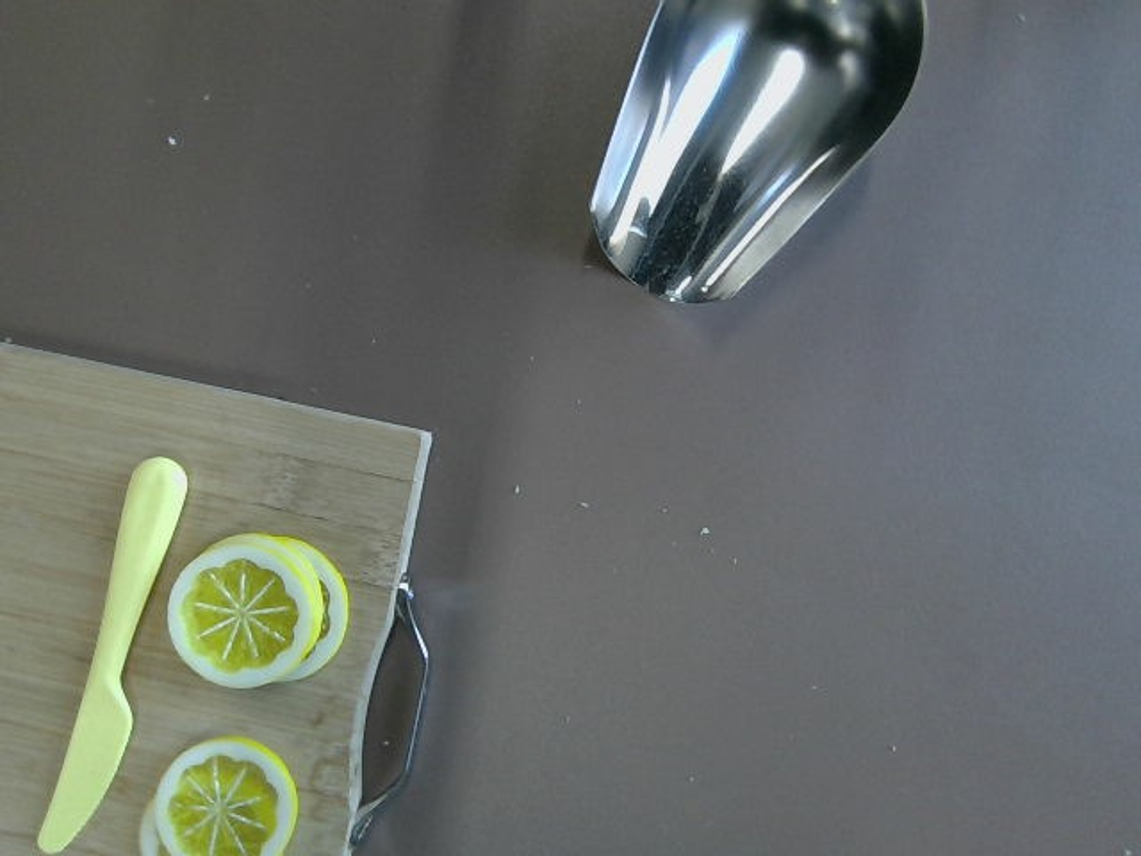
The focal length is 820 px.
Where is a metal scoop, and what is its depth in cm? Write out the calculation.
Position in the image: (758, 145)
Endpoints: (625, 90), (851, 169)
Apparent size = √((851 − 625)² + (169 − 90)²) = 239 px
Physical size ≈ 9.0 cm
Depth = focal length × physical size / apparent size = 820 × 9.0 / 239 = 30.9 cm
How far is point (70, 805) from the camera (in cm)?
33.6
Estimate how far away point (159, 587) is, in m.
0.334
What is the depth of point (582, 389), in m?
0.345
